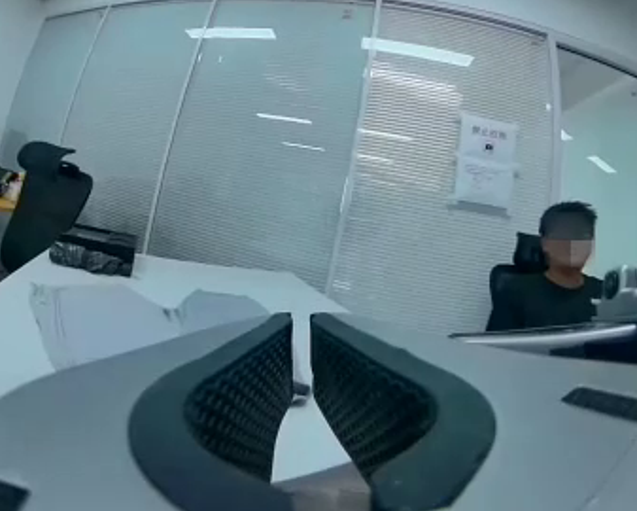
Of pixel 422,93 and pixel 42,106, the lower depth value goes to pixel 422,93.
Measured from the camera, pixel 214,23 is 4.4 ft away.
Pixel 276,95 and pixel 214,23 are 2.4 ft apart.
Pixel 42,106 and pixel 199,78 are 5.2 ft apart.
Pixel 276,95 sits 4.5 ft from the camera.
Pixel 509,88 is at a depth of 4.1 ft.
Pixel 199,78 is at a depth of 4.6 ft.
The distance from the camera to pixel 543,188 is 4.3 ft.
